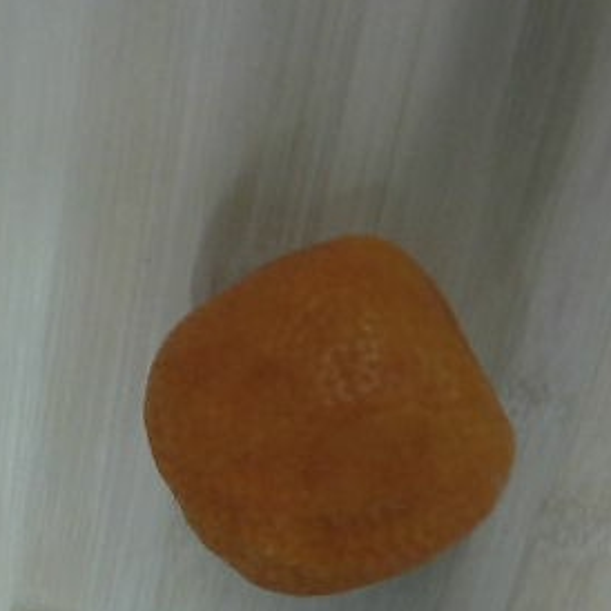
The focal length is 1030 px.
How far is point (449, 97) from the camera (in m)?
0.24
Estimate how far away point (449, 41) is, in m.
0.23
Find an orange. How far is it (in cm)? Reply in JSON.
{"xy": [331, 431], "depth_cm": 19.1}
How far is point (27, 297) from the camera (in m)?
0.25
